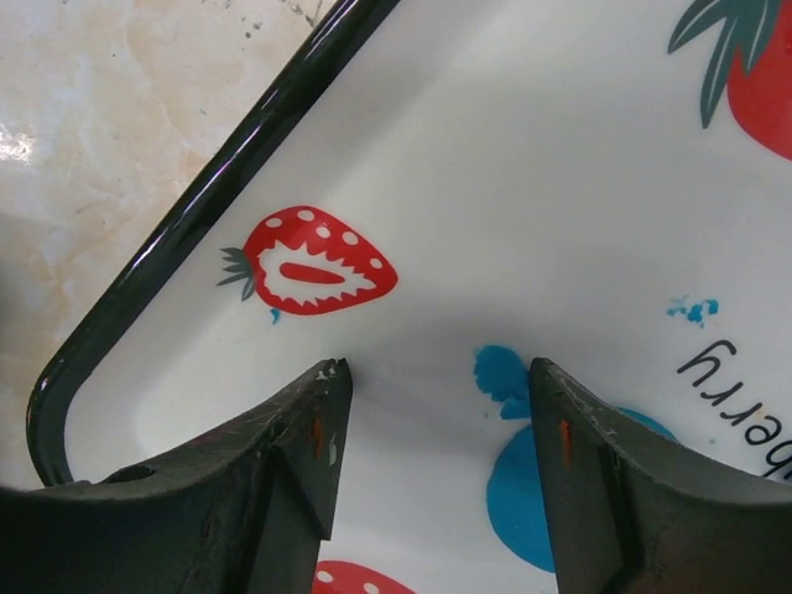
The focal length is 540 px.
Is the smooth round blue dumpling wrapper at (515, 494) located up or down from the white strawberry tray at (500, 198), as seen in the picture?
Down
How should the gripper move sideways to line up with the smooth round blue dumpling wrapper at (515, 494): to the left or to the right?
Right
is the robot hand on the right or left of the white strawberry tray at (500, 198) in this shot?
Left
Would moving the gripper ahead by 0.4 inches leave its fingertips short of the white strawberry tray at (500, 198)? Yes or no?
Yes
